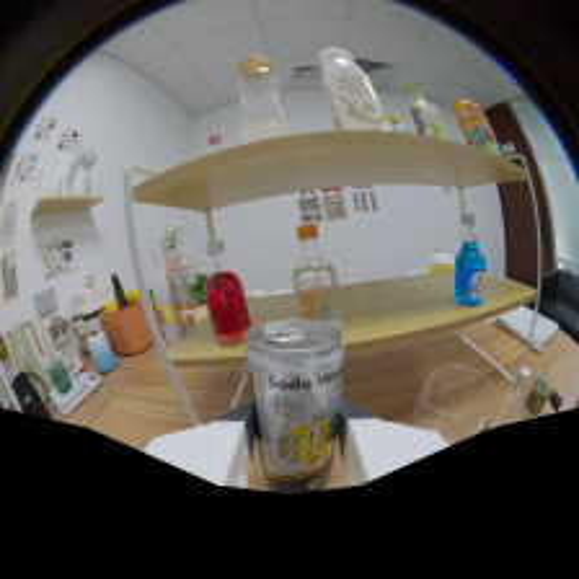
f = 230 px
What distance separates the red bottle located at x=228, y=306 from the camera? Roughly 19.9 cm.
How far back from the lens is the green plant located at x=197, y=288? The green plant located at x=197, y=288 sits about 134.2 cm away.
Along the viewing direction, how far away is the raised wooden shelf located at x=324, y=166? The depth is 21.1 cm.
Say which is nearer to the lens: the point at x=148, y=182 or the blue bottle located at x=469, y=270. The point at x=148, y=182 is nearer.
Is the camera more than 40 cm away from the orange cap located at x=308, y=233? no
